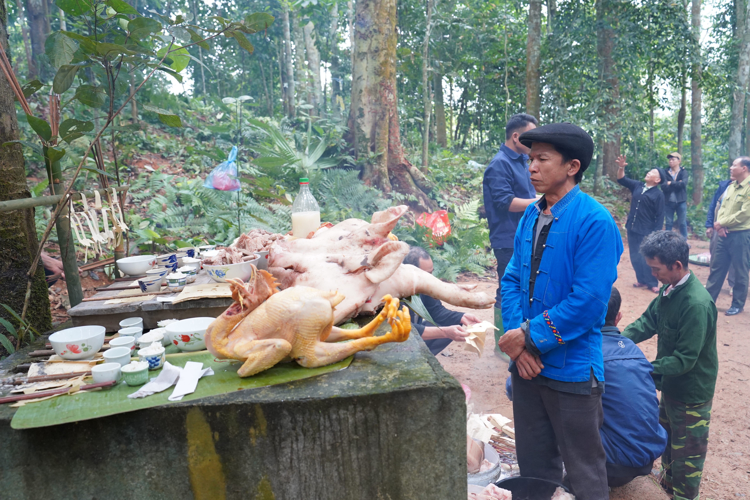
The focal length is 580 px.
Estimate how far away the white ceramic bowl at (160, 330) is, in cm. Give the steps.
Opposite edges: (142, 335), (170, 342)
Real size ≈ 7.3 cm
Size in the image = √((170 − 142)² + (342 − 335)²) = 29 px
Distance from the camera = focal length × real size / size in the image = 580 × 7.3 / 29 = 146.0 cm
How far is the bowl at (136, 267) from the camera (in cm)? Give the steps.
Opposite edges: (115, 263), (156, 258)
Real size ≈ 13.3 cm
Size in the image = √((156 − 115)² + (263 − 258)²) = 41 px
Distance from the camera = focal length × real size / size in the image = 580 × 13.3 / 41 = 188.1 cm
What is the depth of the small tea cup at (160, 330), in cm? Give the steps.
Opposite edges: (142, 335), (170, 342)
Real size ≈ 7.3 cm
Size in the image = √((170 − 142)² + (342 − 335)²) = 29 px
Distance from the camera = focal length × real size / size in the image = 580 × 7.3 / 29 = 146.0 cm
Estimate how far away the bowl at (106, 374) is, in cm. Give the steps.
Opposite edges: (91, 374), (121, 371)
Real size ≈ 6.5 cm
Size in the image = √((121 − 91)² + (374 − 371)²) = 30 px
Distance from the camera = focal length × real size / size in the image = 580 × 6.5 / 30 = 125.7 cm
